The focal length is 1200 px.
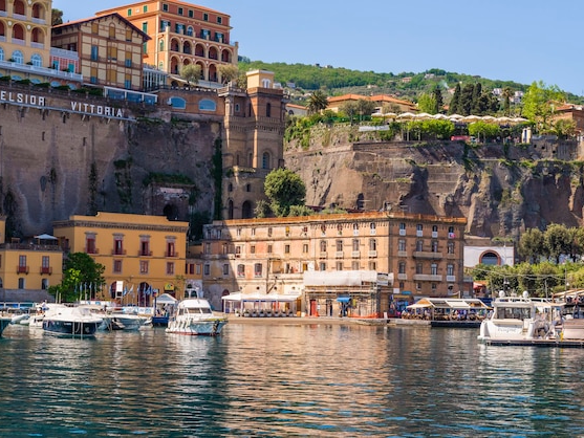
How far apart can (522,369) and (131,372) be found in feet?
62.5

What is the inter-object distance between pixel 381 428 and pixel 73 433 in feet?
31.1

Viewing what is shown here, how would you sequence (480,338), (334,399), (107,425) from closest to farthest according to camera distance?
(107,425) < (334,399) < (480,338)

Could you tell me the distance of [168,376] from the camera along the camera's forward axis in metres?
51.3

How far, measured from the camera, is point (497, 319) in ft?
255

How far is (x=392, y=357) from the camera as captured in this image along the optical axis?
63614 mm

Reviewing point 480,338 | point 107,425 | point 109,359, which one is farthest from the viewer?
point 480,338

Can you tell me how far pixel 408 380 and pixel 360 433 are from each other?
14940mm

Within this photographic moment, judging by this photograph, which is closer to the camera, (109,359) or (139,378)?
(139,378)

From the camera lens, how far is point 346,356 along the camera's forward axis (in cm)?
6344

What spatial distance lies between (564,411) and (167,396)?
14.3 meters

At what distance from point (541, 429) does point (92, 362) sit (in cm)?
2634

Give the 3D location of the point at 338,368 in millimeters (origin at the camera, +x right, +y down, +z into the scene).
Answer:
(2166, 7016, 56179)

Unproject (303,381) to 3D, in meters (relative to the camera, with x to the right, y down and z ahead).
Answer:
(0.48, 6.74, 49.48)

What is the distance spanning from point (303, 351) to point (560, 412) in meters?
26.5

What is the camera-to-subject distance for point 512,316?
78198mm

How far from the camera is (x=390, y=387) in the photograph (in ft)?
158

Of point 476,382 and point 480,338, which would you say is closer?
point 476,382

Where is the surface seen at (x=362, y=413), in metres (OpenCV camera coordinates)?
(2.37, 6.56, 40.37)

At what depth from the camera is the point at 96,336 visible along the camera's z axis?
7976cm

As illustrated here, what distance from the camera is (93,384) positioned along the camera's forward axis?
4768 centimetres

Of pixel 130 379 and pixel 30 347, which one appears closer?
pixel 130 379

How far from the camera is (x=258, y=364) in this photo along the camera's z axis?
57925 millimetres
